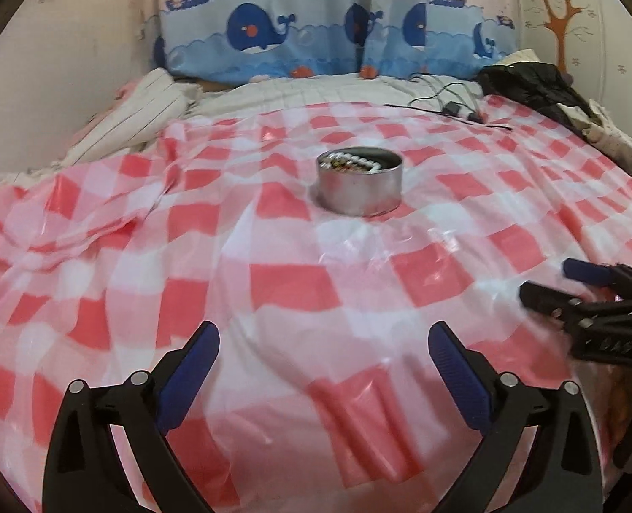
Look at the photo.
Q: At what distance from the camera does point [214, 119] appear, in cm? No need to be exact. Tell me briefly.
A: Point [214, 119] is at a depth of 54 cm.
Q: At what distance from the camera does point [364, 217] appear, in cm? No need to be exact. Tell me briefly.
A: Point [364, 217] is at a depth of 26 cm.
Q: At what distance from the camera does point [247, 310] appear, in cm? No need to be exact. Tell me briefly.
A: Point [247, 310] is at a depth of 17 cm.
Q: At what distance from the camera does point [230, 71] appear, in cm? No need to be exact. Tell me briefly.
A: Point [230, 71] is at a depth of 76 cm.
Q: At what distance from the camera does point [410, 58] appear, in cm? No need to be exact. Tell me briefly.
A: Point [410, 58] is at a depth of 74 cm.
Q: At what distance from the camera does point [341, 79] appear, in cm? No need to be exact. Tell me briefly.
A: Point [341, 79] is at a depth of 81 cm.
